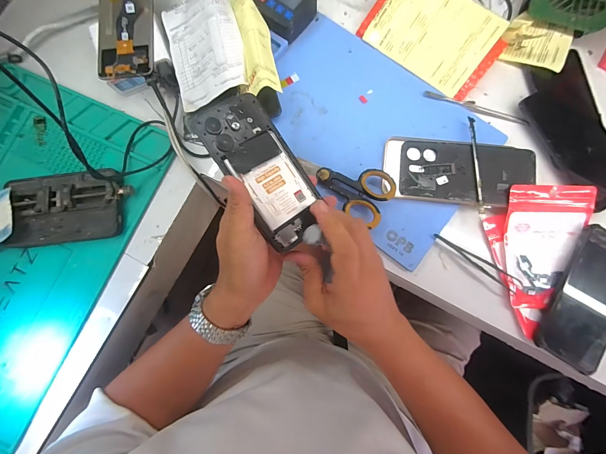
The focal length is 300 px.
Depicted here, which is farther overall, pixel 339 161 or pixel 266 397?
pixel 339 161

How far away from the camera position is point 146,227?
1.269ft

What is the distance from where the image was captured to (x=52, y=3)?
1.499 ft

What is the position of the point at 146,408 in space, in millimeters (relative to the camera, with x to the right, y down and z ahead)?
(-166, 193, 321)

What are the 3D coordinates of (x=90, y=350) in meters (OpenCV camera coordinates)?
(-0.264, 0.153, 0.375)

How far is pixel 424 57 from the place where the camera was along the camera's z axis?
1.286 ft

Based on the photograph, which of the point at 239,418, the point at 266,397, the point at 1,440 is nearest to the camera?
the point at 239,418

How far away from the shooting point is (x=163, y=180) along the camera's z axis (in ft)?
1.292

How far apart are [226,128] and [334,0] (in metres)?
0.290

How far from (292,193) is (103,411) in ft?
1.003

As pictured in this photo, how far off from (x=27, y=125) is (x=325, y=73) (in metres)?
0.418

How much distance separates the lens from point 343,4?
424 mm

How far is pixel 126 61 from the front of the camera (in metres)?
0.375

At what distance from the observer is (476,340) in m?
0.575

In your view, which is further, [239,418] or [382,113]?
[382,113]

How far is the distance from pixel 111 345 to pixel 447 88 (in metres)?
0.561

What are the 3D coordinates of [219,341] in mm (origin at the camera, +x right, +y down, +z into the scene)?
(-88, 120, 316)

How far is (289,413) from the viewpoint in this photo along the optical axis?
0.929 ft

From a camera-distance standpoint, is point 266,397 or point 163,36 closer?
point 266,397

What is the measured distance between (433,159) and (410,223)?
89mm

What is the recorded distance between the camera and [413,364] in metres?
0.311

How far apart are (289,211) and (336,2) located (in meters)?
0.337

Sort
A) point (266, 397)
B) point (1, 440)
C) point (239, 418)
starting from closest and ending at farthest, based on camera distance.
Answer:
1. point (239, 418)
2. point (266, 397)
3. point (1, 440)
